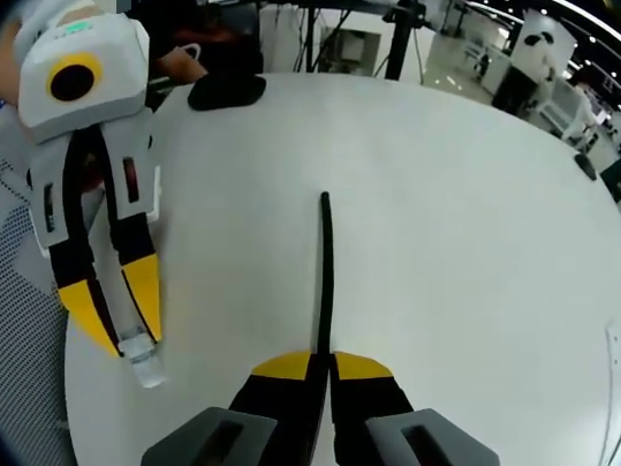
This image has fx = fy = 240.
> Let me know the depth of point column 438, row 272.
About 15.2 centimeters.
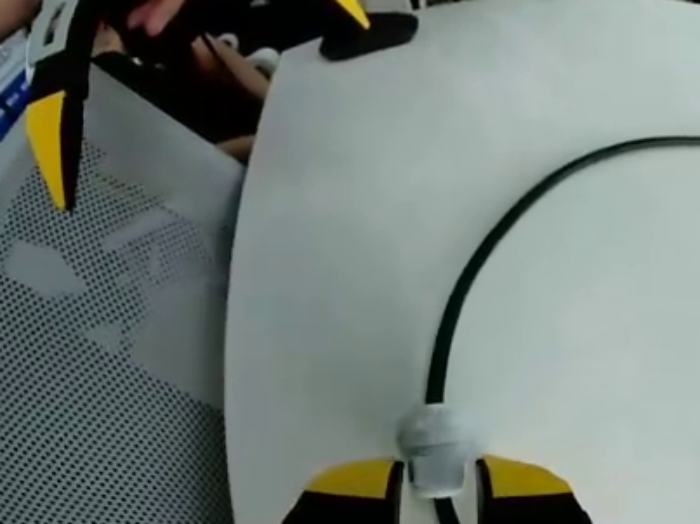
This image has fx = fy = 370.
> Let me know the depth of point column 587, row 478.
About 9.3 centimeters.
